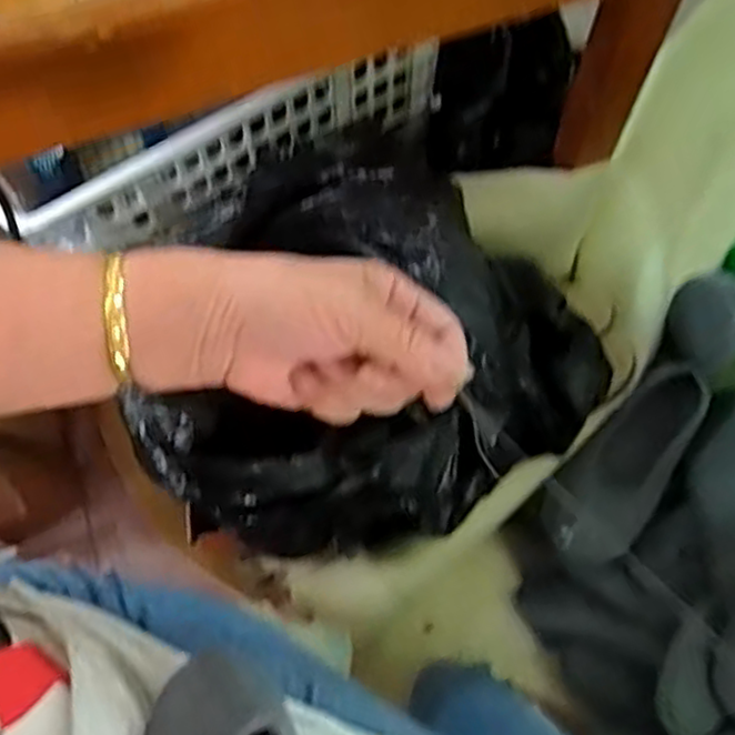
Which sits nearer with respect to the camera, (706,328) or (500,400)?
(500,400)

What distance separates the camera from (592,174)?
2.563 ft

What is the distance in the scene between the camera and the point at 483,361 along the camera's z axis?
643 millimetres

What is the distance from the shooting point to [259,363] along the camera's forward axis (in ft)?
1.184

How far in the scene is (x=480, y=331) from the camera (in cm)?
63.5

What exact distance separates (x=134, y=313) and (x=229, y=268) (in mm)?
45

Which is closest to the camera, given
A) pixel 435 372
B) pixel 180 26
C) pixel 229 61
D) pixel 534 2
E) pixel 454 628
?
pixel 435 372

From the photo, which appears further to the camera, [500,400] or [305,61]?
[500,400]

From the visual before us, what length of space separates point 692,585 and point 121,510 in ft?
2.014

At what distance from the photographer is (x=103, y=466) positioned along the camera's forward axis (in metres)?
0.814

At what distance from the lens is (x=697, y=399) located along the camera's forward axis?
799 millimetres

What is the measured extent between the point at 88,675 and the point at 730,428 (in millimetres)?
692

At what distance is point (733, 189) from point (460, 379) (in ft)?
2.959

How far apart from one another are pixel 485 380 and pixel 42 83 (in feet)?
1.307

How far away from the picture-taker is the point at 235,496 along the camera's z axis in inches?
22.44

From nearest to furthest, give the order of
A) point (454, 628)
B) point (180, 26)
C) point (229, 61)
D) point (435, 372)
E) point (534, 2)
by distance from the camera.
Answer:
point (435, 372) → point (180, 26) → point (229, 61) → point (534, 2) → point (454, 628)

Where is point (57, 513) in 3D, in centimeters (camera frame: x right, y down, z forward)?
(-34.7, 16.3, 88.0)

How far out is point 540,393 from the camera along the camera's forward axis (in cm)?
76.3

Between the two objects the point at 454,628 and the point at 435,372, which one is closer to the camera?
the point at 435,372

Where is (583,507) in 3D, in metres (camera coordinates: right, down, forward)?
(0.224, 0.145, 0.814)

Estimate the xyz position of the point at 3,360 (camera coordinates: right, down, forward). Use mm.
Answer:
(-146, -3, 316)

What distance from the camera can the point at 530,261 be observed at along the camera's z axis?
2.692 ft

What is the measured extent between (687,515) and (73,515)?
666 mm
